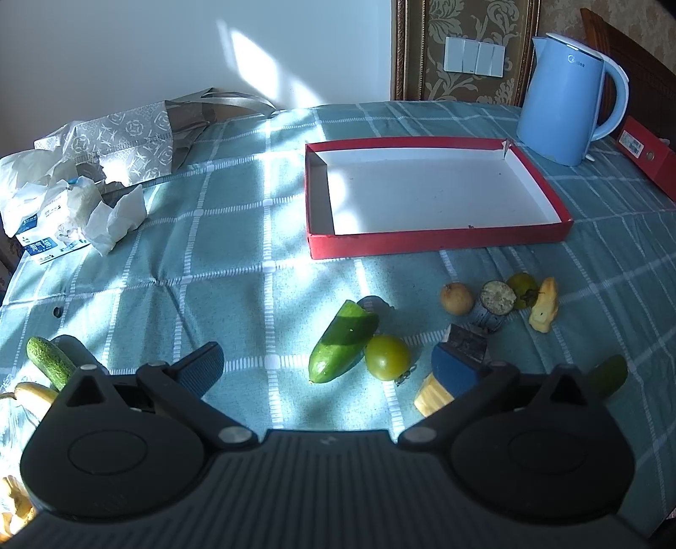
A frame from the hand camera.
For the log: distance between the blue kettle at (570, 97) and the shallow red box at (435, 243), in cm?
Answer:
40.2 centimetres
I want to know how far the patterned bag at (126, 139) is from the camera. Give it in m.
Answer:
0.392 metres
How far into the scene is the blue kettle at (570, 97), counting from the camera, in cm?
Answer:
35.1 centimetres
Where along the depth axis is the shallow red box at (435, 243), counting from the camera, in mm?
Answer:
298 millimetres
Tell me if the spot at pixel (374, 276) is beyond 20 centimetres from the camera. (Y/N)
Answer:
Y
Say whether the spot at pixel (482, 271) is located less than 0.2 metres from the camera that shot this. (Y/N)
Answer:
N
